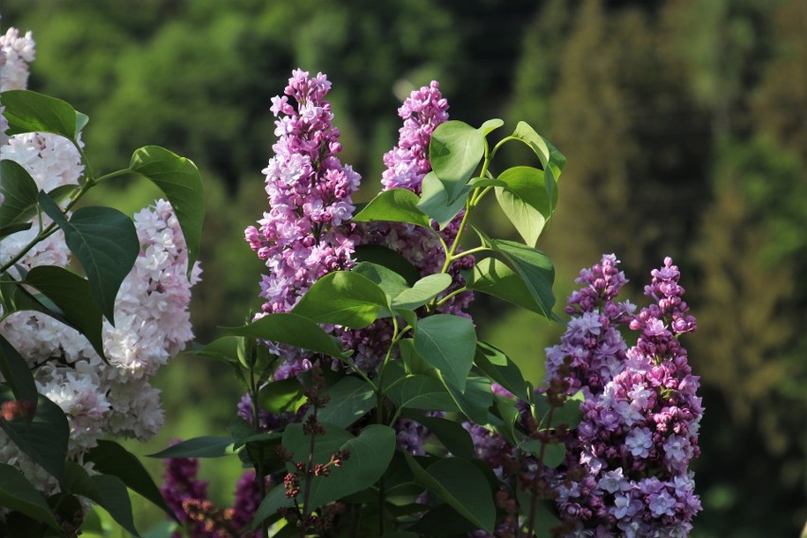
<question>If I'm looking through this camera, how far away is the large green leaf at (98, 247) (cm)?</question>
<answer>I'd estimate 115.7 cm.</answer>
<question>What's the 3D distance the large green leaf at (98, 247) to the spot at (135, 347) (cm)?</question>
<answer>It comes to 12.7 cm.</answer>
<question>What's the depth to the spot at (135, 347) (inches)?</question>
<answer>Approximately 49.8 in.</answer>
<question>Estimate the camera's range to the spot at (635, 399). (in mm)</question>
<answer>The spot at (635, 399) sits about 1233 mm away.</answer>
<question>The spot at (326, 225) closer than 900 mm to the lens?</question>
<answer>no</answer>
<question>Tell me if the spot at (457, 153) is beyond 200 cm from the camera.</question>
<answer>no</answer>
